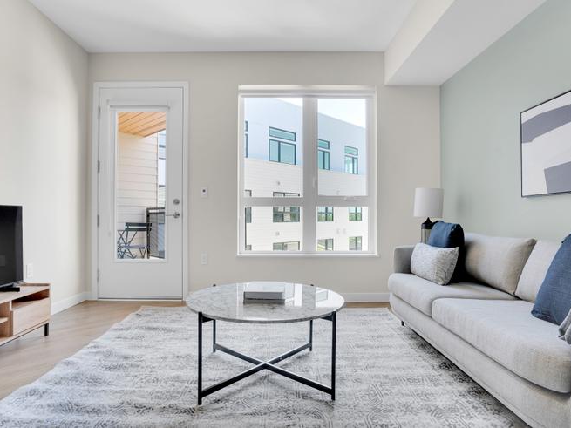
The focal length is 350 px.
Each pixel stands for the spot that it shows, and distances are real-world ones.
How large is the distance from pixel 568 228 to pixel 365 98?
2.36 meters

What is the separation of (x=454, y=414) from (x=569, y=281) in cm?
79

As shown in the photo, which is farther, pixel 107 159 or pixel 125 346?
pixel 107 159

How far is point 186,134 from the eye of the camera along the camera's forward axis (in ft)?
12.1

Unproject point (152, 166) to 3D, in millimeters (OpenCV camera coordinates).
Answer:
(-1427, -507, 3724)

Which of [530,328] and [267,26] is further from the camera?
[267,26]

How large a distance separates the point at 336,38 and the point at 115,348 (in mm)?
3293

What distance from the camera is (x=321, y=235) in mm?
3848

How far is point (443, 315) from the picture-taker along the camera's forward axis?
78.4 inches

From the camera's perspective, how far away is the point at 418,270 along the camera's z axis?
2.67 metres

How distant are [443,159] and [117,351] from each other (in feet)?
11.3

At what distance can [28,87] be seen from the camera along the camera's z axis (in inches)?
111

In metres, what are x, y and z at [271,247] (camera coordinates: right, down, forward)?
(-0.16, 0.36, 3.84)

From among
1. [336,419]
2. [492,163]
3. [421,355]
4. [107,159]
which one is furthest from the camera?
[107,159]

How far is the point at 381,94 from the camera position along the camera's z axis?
376 centimetres

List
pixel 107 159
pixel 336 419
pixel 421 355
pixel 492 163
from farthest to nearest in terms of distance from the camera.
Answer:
pixel 107 159, pixel 492 163, pixel 421 355, pixel 336 419

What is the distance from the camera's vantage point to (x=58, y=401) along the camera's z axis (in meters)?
1.63

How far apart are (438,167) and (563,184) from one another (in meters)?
1.65

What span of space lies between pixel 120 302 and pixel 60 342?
1.12 m

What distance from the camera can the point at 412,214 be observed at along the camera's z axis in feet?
12.3

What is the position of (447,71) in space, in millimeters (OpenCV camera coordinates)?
(1557, -1367, 3396)

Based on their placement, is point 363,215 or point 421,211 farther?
point 363,215

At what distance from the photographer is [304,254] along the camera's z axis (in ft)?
12.4
